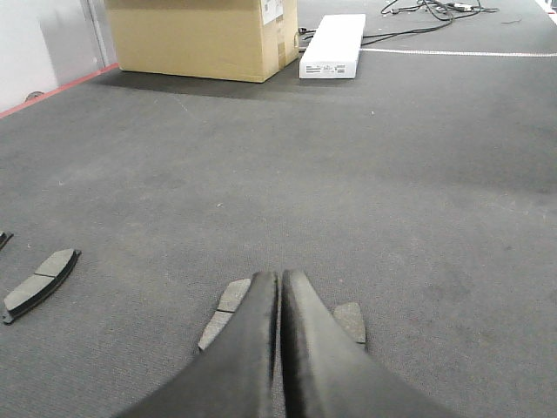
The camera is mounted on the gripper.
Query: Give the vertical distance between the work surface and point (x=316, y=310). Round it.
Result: approx. 26 centimetres
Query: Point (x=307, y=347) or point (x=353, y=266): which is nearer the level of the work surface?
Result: point (x=353, y=266)
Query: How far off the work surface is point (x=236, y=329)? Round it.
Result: approx. 26 centimetres
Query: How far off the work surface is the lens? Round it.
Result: approx. 34 centimetres
